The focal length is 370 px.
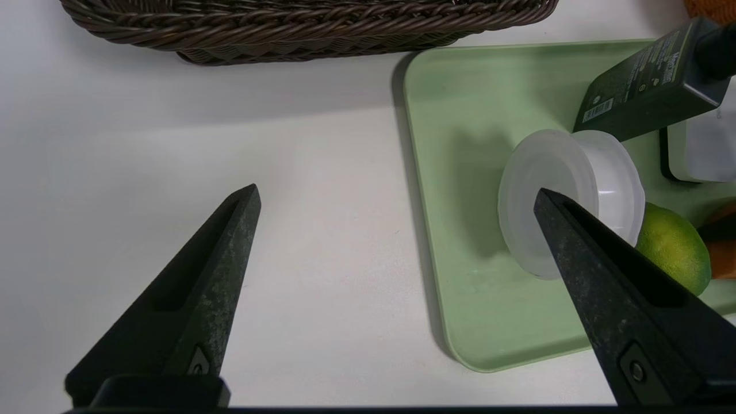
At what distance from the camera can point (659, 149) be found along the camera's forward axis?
1.158ft

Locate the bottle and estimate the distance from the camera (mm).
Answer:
[644,80], 272 mm

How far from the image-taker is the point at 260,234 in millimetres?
283

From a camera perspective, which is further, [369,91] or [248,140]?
[369,91]

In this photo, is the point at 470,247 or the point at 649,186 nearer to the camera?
the point at 470,247

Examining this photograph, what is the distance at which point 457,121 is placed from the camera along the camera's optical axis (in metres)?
0.322

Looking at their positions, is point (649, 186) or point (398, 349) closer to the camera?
point (398, 349)

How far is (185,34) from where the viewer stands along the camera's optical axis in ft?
0.641

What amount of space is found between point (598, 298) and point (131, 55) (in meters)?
0.340

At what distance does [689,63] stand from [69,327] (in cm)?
45.5

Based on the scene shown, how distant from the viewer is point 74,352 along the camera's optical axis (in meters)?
0.251

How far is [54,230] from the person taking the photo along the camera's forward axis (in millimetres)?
259

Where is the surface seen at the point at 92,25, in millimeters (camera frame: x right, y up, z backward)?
(-139, 93, -185)

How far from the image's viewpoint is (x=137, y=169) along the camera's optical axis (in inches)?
10.80

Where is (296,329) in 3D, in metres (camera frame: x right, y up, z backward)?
(-0.053, -0.090, -0.277)

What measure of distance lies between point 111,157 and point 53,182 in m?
0.042

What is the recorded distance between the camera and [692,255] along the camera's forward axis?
0.270 m

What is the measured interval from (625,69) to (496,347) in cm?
25.0
